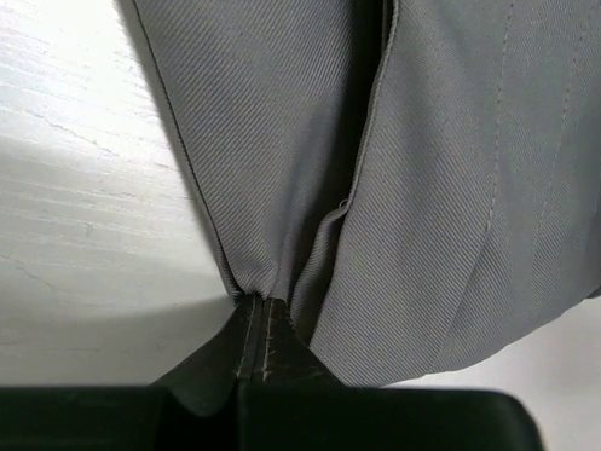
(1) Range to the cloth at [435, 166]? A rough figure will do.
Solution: 16cm
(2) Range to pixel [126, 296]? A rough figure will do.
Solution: 12cm
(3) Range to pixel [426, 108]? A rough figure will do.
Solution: 15cm
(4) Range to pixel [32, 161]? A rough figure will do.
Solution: 10cm
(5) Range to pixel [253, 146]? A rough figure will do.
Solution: 13cm
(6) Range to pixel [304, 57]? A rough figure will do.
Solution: 13cm
